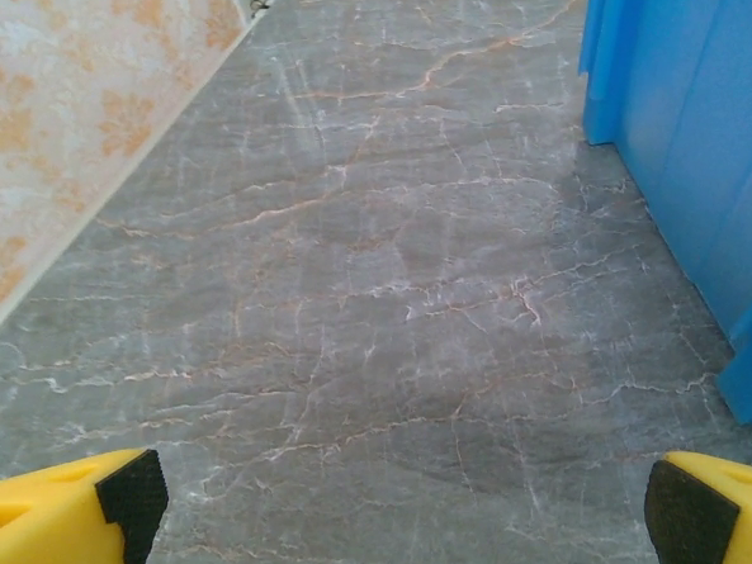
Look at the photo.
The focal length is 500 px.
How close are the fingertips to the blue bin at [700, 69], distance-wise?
Close to 145mm.
